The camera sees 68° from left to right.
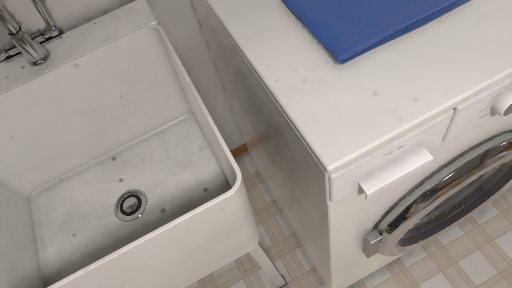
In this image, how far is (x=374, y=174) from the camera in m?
0.592

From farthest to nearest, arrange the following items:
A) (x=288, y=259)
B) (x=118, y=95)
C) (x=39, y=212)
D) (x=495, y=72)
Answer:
(x=288, y=259)
(x=39, y=212)
(x=118, y=95)
(x=495, y=72)

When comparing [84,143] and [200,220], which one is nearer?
[200,220]

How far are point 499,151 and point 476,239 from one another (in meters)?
0.729

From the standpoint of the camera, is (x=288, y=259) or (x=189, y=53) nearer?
(x=189, y=53)

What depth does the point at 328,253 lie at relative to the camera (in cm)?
88.5

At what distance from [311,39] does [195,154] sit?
513 mm

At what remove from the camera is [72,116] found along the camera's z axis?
955 mm

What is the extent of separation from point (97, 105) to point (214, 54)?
33.7 cm

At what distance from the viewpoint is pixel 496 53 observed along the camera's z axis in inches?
22.42

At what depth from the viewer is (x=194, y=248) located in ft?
2.372

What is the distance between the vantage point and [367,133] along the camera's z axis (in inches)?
21.13

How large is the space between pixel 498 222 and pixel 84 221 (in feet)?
4.396

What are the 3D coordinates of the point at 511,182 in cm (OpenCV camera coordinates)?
(64.6, 9.7, 96.8)

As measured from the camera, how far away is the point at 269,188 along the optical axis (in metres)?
1.515

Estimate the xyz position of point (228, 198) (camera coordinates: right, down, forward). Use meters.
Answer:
(-0.045, 0.089, 0.622)

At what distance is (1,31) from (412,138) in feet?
2.939

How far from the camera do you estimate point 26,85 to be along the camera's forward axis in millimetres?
847

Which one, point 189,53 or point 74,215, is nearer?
point 74,215

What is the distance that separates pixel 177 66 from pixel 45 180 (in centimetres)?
54.5

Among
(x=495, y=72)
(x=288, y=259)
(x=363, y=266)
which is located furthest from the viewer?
(x=288, y=259)

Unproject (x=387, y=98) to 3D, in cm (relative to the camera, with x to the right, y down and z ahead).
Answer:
(19.3, -6.7, 56.2)

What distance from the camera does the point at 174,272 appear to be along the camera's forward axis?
774 millimetres
